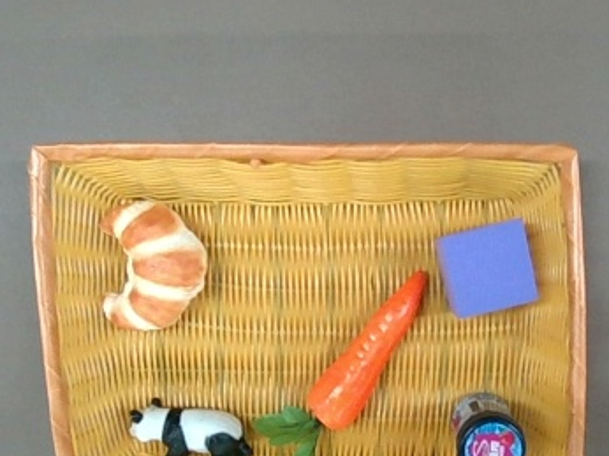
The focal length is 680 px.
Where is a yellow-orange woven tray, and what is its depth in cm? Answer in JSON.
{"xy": [57, 340], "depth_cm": 50.6}
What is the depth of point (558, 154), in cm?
48.1
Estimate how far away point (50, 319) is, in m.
0.502
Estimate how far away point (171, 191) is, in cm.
53.1
